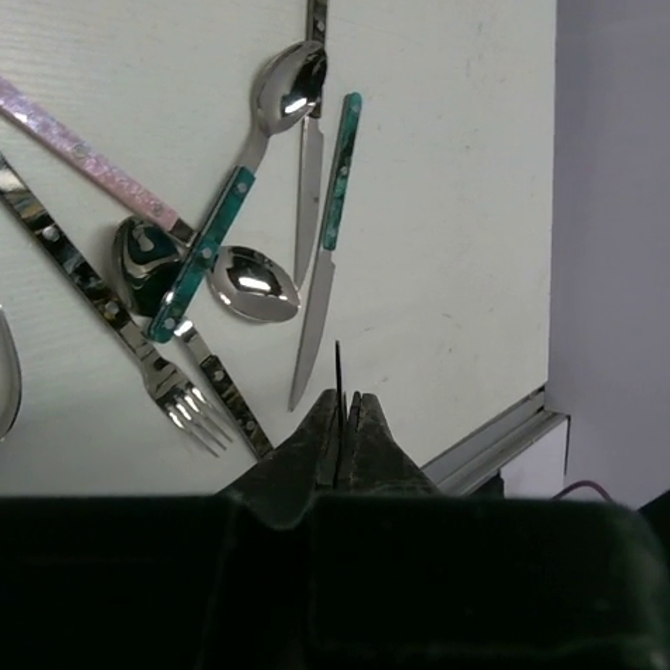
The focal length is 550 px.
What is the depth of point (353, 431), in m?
0.111
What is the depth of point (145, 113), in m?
0.293
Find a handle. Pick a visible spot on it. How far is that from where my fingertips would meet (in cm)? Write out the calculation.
Where the fingertips would meet: at (350, 404), depth ≈ 14.9 cm
Handle: at (350, 113), depth ≈ 39.9 cm
Forward = object depth - fingertip depth = 39.9 - 14.9 = 25.0 cm
Right of the fingertips ≈ -0.9 cm
Down from the fingertips ≈ -18.3 cm
Total distance = √(forward² + right² + down²) = √(25.0² + (-0.9)² + (-18.3)²) = 31.0 cm
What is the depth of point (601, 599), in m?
0.031
